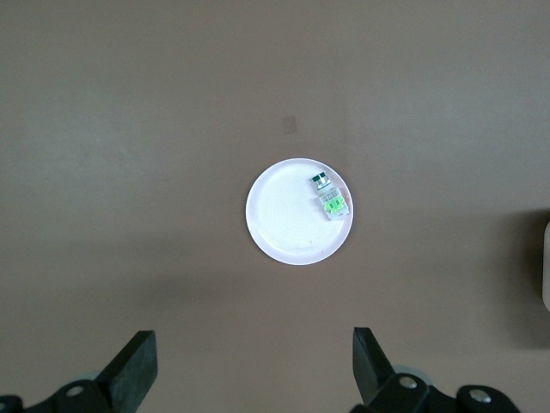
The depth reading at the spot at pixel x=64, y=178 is 59.2 centimeters.
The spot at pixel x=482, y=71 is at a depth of 55.1 centimeters.
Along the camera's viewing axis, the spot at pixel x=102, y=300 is 61.6 centimeters out.
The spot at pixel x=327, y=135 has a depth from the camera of 57.1 centimeters.
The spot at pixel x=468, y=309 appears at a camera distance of 59.7 centimeters.
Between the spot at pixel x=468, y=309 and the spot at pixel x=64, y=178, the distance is 76.4 centimeters.
